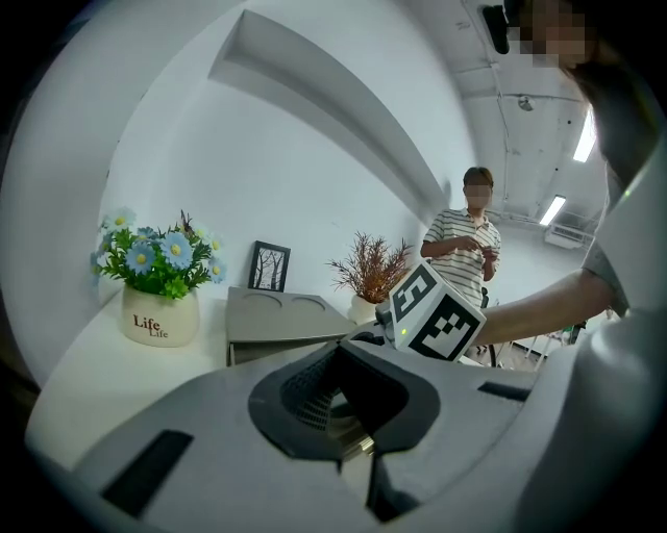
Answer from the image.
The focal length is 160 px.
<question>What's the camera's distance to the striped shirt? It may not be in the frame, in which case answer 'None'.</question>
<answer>Roughly 76.1 cm</answer>
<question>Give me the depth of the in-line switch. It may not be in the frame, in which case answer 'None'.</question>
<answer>None</answer>
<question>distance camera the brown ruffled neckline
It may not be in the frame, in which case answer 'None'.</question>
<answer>None</answer>
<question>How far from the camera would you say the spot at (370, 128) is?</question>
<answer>Roughly 53.3 cm</answer>
